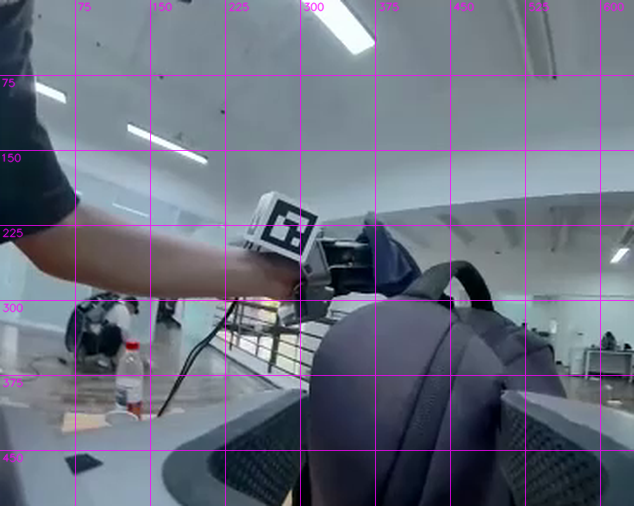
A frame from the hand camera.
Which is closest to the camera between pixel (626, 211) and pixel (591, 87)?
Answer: pixel (591, 87)
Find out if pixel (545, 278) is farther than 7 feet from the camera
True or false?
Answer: true
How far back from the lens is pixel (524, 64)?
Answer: 5.5 feet
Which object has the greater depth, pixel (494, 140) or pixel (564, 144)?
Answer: pixel (494, 140)
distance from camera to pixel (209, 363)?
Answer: 12.3 feet
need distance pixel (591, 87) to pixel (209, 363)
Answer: 18.1 feet
